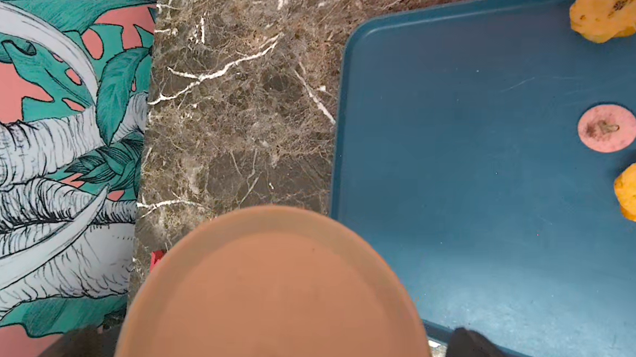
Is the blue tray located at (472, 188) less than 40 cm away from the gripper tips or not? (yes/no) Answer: Yes
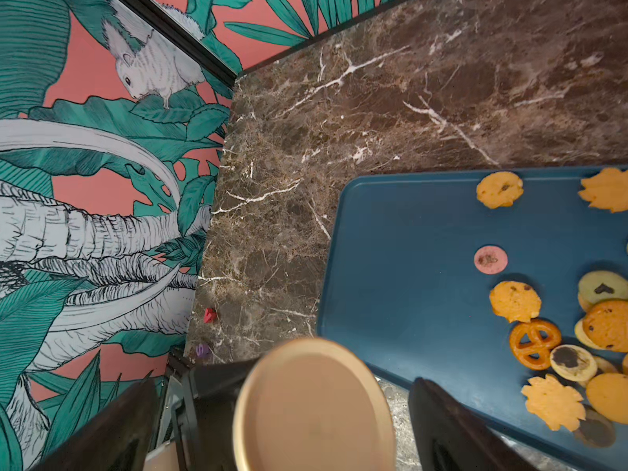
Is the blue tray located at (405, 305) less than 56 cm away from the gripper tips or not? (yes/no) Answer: Yes
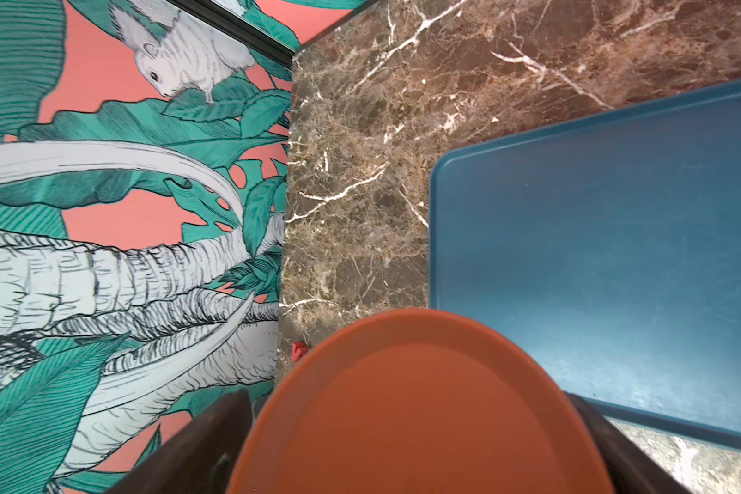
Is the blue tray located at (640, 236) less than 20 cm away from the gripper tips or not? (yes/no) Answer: No
